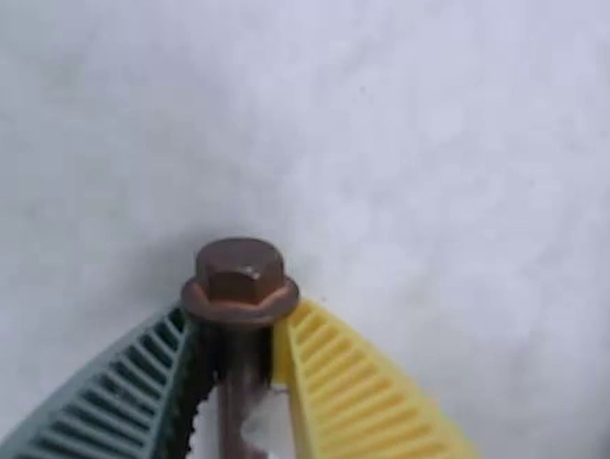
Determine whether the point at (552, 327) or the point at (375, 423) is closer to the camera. point at (375, 423)
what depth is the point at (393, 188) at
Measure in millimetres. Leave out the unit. 134
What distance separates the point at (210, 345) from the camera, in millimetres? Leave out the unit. 114
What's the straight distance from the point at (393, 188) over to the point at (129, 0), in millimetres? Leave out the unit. 66
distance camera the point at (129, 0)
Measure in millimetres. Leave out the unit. 119
